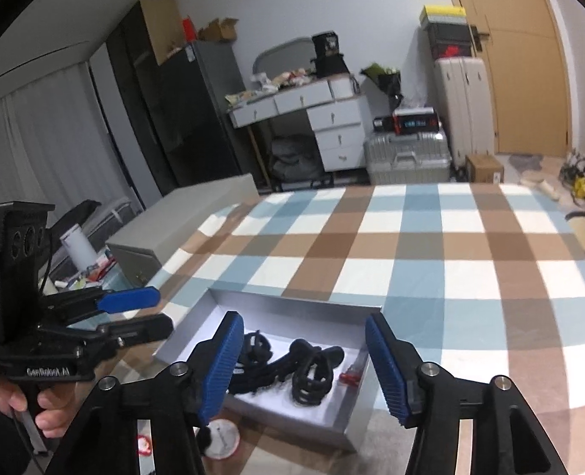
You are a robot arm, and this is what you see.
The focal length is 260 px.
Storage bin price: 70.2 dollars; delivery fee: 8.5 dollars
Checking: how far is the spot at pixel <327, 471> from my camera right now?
13.0 centimeters
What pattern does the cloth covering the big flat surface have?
It has a checked pattern of blue, brown and white blocks.
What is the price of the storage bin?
The storage bin costs 70.2 dollars.
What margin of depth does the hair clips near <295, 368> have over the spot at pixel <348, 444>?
6.1 centimeters
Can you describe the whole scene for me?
A black gripper with blue tips reaches toward an open white bin holding dark clip-like items, which sits on a checked cloth. A hand is visible at the left edge beside another black device. Behind them is a cluttered room with drawers, suitcases, a wooden door and various bags and boxes.
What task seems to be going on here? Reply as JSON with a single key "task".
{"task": "putting black hair clips into a bin or taking them out of it"}
